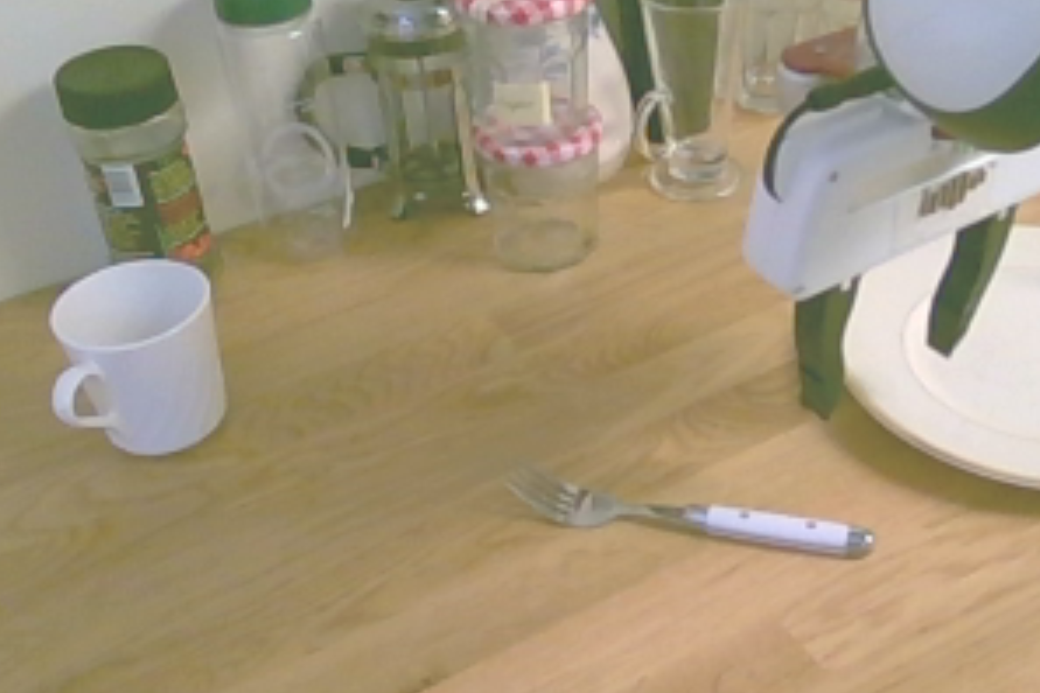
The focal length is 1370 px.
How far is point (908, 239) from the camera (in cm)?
63.0
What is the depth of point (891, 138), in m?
0.580
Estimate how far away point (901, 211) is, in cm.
61.4
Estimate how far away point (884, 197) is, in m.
0.600
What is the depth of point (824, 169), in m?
0.564
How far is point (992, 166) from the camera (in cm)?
63.9
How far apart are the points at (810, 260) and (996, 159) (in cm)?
11.3
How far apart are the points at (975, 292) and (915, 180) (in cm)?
11.9
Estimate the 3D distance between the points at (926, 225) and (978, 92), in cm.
20.2
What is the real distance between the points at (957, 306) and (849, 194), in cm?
15.4
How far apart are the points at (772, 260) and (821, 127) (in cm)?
6.1
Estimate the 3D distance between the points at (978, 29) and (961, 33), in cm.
0.6
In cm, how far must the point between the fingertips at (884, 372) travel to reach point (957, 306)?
5.1
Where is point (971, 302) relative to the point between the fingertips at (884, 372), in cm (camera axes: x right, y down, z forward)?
4.4, -3.7, -0.7
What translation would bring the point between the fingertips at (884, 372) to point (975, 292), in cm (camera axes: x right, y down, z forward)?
4.5, -4.2, -1.1
